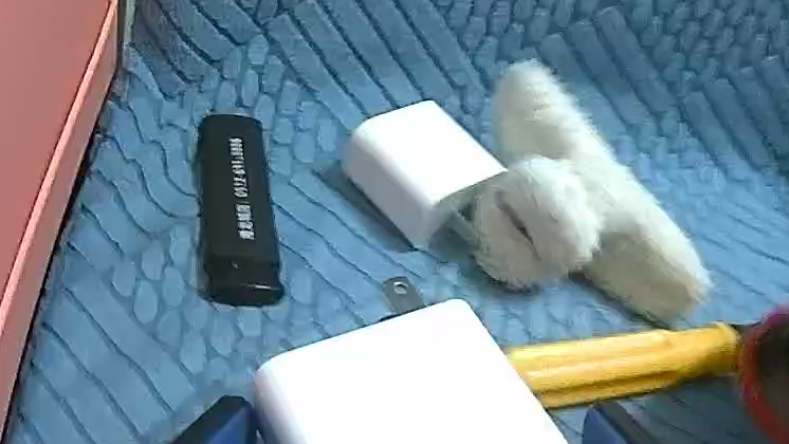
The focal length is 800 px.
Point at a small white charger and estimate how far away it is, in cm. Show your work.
Pixel: (419, 170)
Opposite edges: (372, 117), (461, 209)
Span in pixels = √((461 − 372)² + (209 − 117)²) = 128 px
True span ≈ 4.6 cm
Distance from the camera = focal length × true span ÷ span in pixels = 800 × 4.6 ÷ 128 = 28.7 cm
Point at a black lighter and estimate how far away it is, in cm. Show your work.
Pixel: (240, 224)
Opposite edges: (199, 215), (272, 205)
Span in pixels = √((272 − 199)² + (215 − 205)²) = 74 px
True span ≈ 2.5 cm
Distance from the camera = focal length × true span ÷ span in pixels = 800 × 2.5 ÷ 74 = 27.0 cm
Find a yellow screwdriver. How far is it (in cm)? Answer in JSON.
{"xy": [622, 362], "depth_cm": 24.8}
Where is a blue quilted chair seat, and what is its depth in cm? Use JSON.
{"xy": [169, 244], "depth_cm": 24.8}
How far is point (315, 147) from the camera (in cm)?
29.2
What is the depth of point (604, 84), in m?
0.310
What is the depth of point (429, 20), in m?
0.283
